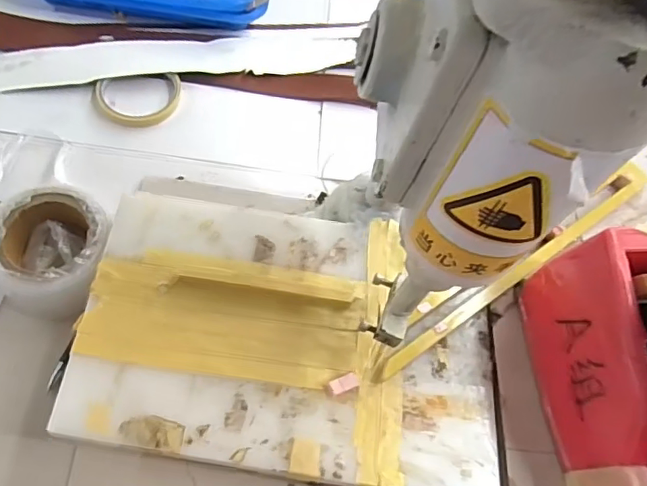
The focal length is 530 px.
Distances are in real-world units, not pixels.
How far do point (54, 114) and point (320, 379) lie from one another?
378 mm

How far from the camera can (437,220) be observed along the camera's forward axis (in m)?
0.242

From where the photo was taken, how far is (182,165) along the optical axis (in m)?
0.517

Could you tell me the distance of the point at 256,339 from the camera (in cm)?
37.3

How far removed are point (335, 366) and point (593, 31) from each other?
271 mm

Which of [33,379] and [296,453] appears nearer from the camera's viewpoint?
[296,453]

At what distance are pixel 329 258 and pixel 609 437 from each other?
211mm

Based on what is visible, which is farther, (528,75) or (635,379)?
(635,379)

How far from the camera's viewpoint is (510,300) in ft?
1.403

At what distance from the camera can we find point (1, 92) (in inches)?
19.74

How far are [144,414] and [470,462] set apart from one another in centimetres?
21.9

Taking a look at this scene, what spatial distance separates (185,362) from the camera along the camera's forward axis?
14.00 inches

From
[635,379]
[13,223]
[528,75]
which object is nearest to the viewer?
[528,75]

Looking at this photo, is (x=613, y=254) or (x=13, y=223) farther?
(x=13, y=223)

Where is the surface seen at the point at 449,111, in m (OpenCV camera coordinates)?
(0.044, -0.047, 0.204)

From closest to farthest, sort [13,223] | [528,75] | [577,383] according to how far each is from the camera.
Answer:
[528,75], [577,383], [13,223]

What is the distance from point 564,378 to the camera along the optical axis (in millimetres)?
369

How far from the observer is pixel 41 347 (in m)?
0.390

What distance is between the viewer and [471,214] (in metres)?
0.223

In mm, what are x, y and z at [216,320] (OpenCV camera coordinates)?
(-79, 57, 374)

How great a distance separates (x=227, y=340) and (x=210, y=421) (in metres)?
0.058

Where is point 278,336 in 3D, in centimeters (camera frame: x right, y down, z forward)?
(-3.5, 6.8, 37.7)

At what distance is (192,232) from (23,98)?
262mm
